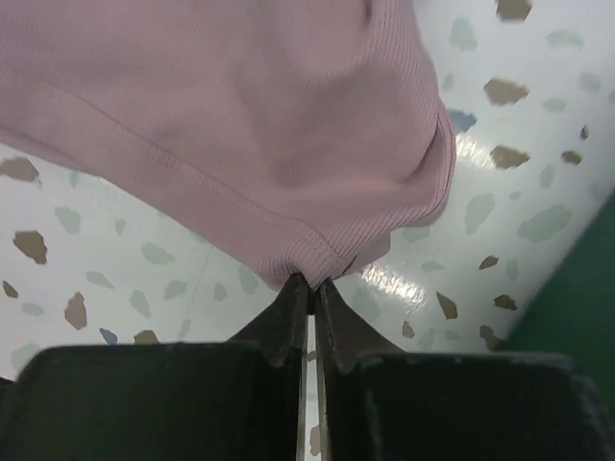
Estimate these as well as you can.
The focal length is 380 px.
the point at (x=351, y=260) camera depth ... 15 cm
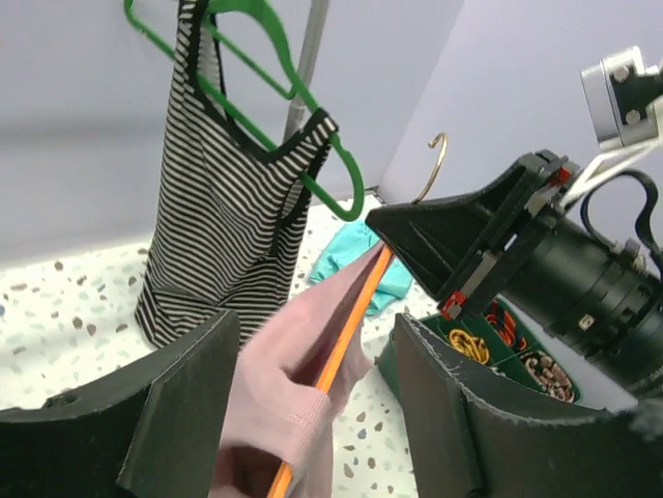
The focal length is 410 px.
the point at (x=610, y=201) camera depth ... 70 cm
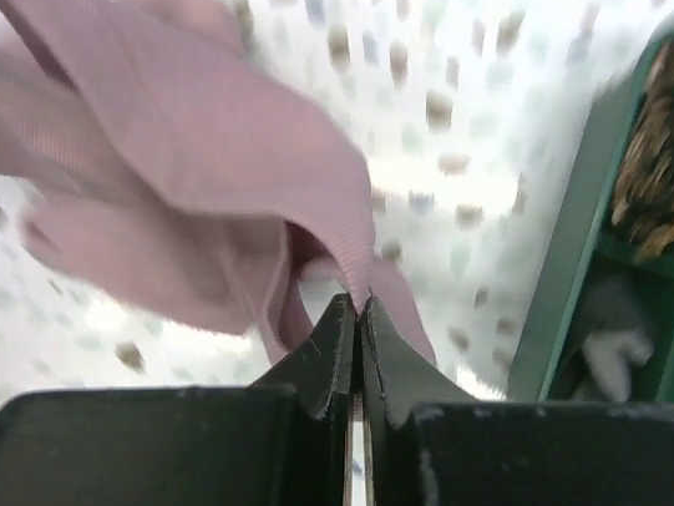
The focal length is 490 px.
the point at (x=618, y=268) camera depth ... 25 cm
